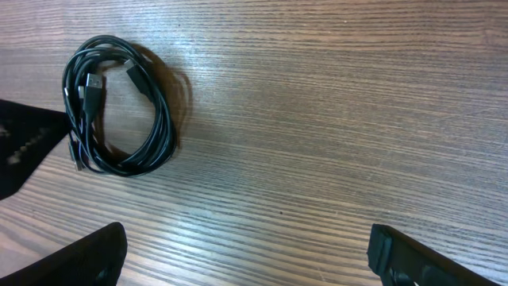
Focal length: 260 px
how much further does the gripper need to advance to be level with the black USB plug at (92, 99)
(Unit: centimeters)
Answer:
~18.0cm
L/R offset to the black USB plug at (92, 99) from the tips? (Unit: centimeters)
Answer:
16.2cm to the left
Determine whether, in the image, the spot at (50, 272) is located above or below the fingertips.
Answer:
below
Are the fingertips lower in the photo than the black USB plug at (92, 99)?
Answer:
yes
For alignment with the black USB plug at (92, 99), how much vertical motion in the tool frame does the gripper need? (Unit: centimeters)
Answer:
0.3cm up
